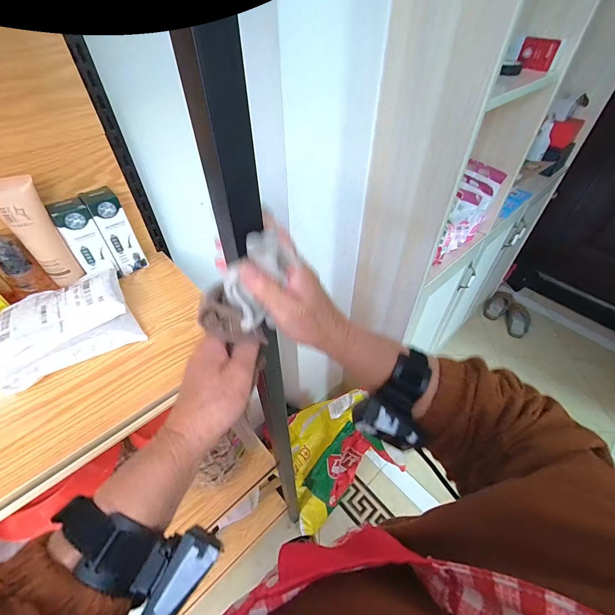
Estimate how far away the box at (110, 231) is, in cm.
48.6
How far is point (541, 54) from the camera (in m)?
0.694
